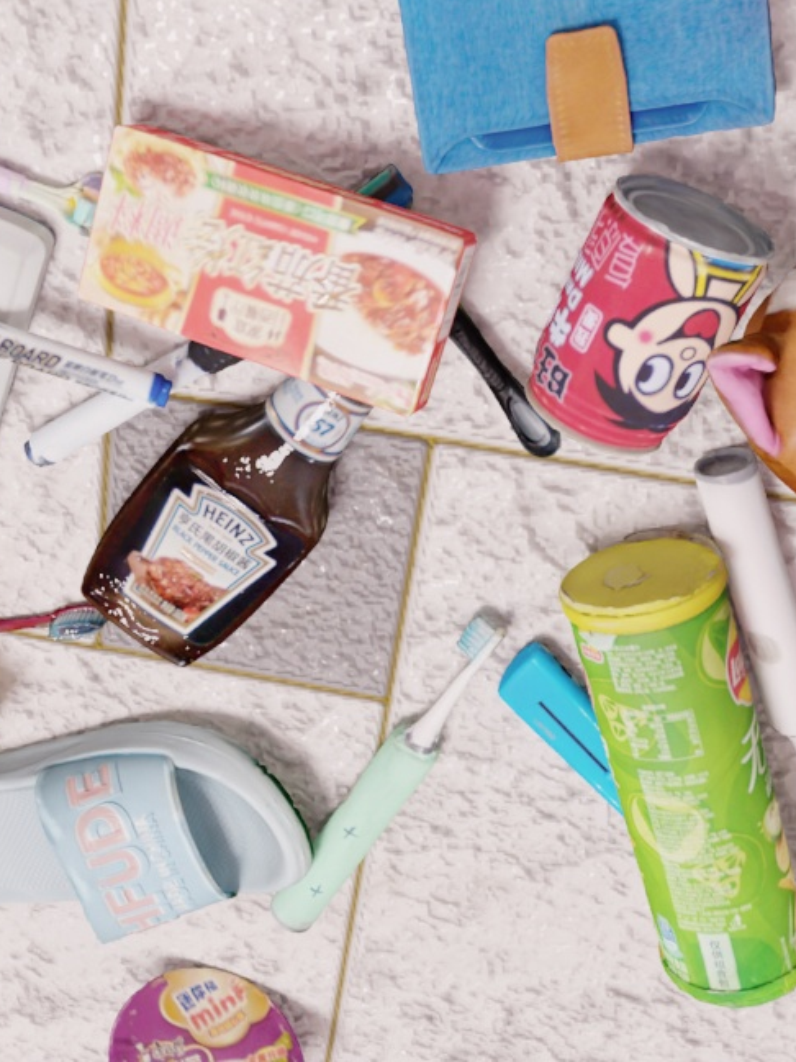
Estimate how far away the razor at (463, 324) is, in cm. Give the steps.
Edge pixels: (372, 173), (554, 452)
True size across the view ~ 13.9 cm
Size in pixels = sqrt((554 - 372)**2 + (452 - 173)**2) = 333 px
Focal length ~ 1500 px
Distance from the camera = focal length * true size / size in pixels = 1500 * 13.9 / 333 = 62.6 cm
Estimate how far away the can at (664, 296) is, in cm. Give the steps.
Edge pixels: (710, 194), (587, 440)
True size across the view ~ 10.8 cm
Size in pixels = sqrt((710 - 587)**2 + (440 - 194)**2) = 275 px
Distance from the camera = focal length * true size / size in pixels = 1500 * 10.8 / 275 = 58.9 cm
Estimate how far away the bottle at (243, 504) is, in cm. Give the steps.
Edge pixels: (326, 391), (133, 640)
True size across the view ~ 14.1 cm
Size in pixels = sqrt((326 - 133)**2 + (640 - 391)**2) = 315 px
Distance from the camera = focal length * true size / size in pixels = 1500 * 14.1 / 315 = 67.1 cm
